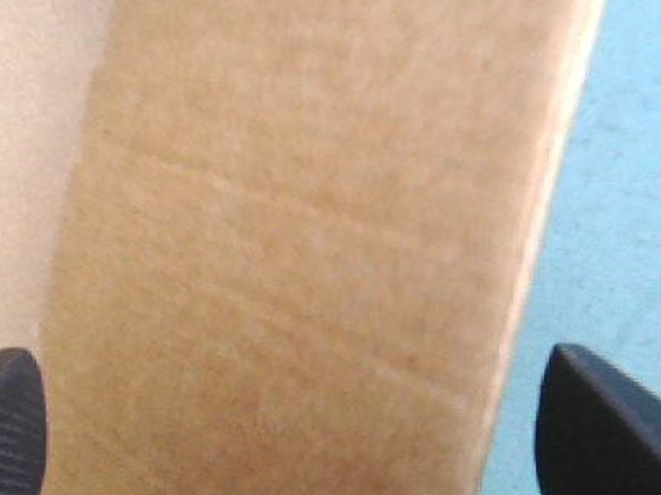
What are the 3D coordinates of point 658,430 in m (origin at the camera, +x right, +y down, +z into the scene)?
(0.037, 0.020, 0.097)

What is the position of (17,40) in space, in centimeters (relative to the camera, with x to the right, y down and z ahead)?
(-8.0, -5.3, 20.2)

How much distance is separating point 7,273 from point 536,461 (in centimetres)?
14.2

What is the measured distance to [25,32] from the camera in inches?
7.95

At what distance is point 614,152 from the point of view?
208 mm

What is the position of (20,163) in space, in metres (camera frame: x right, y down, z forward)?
(-0.080, -0.022, 0.205)

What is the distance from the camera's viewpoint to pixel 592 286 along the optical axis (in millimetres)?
211

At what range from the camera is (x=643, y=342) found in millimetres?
213

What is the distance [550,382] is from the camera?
11.9 centimetres

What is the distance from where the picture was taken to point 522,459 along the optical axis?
215 millimetres

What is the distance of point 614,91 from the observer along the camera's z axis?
0.21 m

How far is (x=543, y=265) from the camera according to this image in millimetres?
210

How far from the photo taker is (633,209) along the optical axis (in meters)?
0.21
